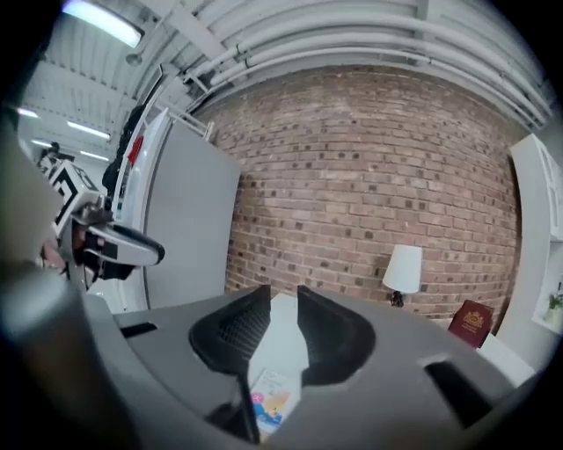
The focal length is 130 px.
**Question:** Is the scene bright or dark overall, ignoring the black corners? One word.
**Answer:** Bright

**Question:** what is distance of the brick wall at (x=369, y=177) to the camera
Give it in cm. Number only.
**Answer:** 59.5

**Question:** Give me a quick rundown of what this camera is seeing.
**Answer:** Fisheye view of an indoor space with a brick wall at the back and white pipes along the ceiling. Dark gripper fingers are in the foreground near a small illustrated item, with a white-shaded lamp and a dark red booklet-like item off to the right. Some robotic-looking equipment with a black-and-white marker is on the left.

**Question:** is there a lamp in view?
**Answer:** Yes, one with a white shade.

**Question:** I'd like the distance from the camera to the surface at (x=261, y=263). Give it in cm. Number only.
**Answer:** 78.8

